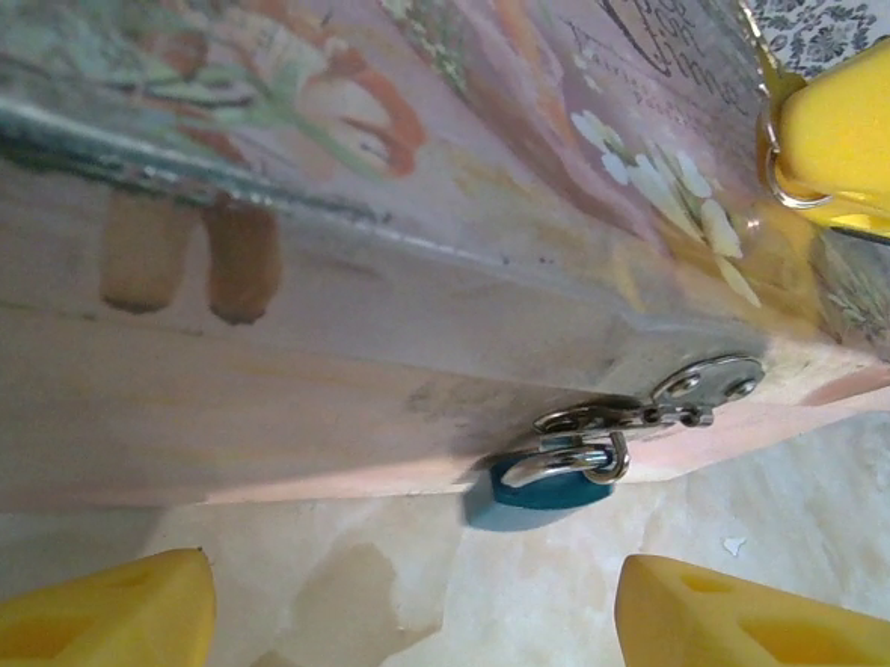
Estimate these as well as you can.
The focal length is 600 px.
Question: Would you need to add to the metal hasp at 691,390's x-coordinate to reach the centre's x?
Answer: no

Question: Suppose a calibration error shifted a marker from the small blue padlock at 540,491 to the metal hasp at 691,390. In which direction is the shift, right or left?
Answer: right

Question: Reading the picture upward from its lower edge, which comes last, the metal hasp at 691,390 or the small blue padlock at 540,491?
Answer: the metal hasp

